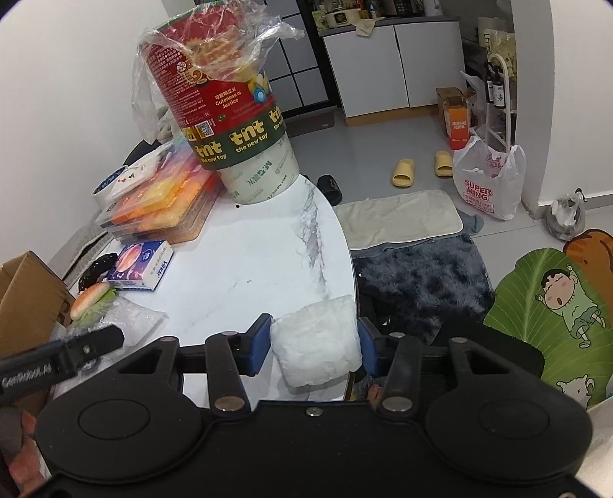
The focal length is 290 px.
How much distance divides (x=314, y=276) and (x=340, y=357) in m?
0.090

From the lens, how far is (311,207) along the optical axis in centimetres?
25.8

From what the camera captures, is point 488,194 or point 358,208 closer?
point 488,194

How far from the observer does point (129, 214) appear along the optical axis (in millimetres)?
260

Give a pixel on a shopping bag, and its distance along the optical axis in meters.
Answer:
[487, 184], 0.961 meters

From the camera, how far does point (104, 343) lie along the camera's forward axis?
14.2 cm

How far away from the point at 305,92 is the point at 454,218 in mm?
1861

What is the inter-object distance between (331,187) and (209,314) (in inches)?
51.11

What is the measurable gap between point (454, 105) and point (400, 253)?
3.225 ft

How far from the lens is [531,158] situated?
34.80 inches

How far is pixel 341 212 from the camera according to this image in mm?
1350

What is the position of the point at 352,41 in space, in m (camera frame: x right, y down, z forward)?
(0.250, -1.387, 1.487)

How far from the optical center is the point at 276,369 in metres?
0.156

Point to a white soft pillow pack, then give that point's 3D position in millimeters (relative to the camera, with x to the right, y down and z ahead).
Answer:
(316,345), at (1, 40, 121)

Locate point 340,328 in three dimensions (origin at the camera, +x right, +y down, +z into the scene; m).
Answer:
(0.011, 0.033, 0.123)

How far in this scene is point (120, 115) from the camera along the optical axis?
722 millimetres

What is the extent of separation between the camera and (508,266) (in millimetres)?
897

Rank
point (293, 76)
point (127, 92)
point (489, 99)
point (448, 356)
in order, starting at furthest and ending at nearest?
point (293, 76) → point (489, 99) → point (127, 92) → point (448, 356)

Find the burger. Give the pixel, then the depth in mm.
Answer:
(92, 303), 210 mm

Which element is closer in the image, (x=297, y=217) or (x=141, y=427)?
(x=141, y=427)
